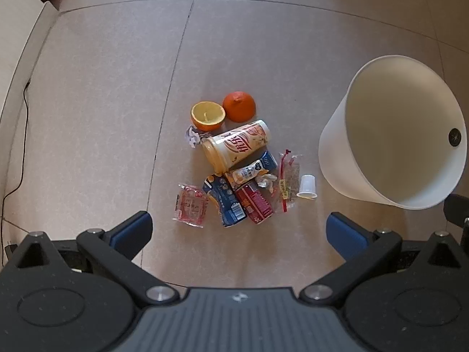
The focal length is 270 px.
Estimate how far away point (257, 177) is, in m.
0.55
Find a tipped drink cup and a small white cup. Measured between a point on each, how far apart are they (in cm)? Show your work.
Tipped drink cup: pixel (237, 144), depth: about 53.8 cm
Small white cup: pixel (306, 187), depth: about 55.0 cm
Gap in the image plane: about 17.1 cm
Depth gap = 55.0 - 53.8 = 1.2 cm
Distance = sqrt(gap in the image plane^2 + depth gap^2) = sqrt(17.1^2 + 1.2^2) = 17.1 cm
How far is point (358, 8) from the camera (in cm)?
67.2
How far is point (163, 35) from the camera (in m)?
0.68
